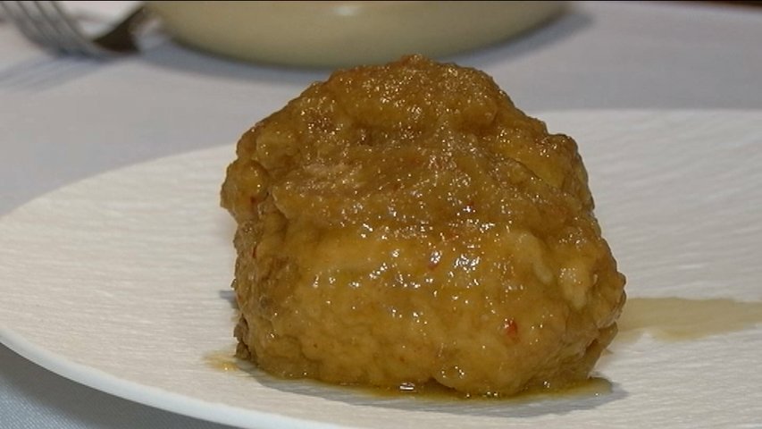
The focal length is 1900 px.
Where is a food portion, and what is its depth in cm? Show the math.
Location: (418, 239)
Opposite edges: (225, 181), (622, 299)
Size in pixels = sqrt((622 - 225)^2 + (299 - 181)^2) = 414 px
True size ≈ 8.3 cm
Distance from the camera = focal length * true size / size in pixels = 1900 * 8.3 / 414 = 38.1 cm
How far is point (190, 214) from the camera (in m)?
0.47
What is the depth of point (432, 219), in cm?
37.9
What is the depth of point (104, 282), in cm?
42.3
